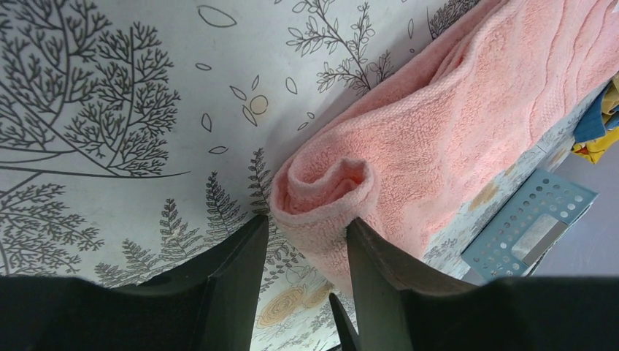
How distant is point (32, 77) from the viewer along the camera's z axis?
0.229 feet

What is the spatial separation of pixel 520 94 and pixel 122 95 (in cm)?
23.7

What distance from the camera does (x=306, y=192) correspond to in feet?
0.429

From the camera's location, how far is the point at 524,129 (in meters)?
0.254

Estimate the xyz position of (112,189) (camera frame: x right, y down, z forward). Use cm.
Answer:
(-6.1, 0.4, 9.6)

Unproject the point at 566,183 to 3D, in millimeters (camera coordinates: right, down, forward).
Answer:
(391, 8, 476)

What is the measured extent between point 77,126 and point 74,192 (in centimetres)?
2.1

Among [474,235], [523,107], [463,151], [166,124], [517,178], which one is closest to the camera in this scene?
[166,124]

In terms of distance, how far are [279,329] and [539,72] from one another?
0.265 meters

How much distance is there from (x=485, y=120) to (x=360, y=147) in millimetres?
108

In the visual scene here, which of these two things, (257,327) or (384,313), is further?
(257,327)

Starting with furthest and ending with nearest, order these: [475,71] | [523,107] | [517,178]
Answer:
[517,178]
[523,107]
[475,71]

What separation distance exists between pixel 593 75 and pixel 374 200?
0.286 metres

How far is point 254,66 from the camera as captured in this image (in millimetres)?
101

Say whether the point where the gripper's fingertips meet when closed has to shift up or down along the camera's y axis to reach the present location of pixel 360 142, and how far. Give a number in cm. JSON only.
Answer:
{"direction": "up", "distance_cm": 3.6}

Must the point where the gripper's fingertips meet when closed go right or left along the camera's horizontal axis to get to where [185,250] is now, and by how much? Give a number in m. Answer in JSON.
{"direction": "left", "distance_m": 0.050}

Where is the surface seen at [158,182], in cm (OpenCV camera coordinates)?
(-5.1, 0.1, 10.5)

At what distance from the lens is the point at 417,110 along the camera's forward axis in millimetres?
145

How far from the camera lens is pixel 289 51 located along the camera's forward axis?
10.6 centimetres

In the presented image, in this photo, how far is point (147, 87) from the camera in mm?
86

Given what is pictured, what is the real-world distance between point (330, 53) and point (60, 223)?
10.4 centimetres

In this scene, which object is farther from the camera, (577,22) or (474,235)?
(474,235)

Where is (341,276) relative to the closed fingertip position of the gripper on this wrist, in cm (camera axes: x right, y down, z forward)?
(1.9, 3.2, 1.6)

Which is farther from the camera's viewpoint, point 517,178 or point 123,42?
point 517,178

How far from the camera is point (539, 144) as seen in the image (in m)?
0.421

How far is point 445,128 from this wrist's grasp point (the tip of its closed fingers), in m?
0.089

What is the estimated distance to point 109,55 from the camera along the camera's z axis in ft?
0.250
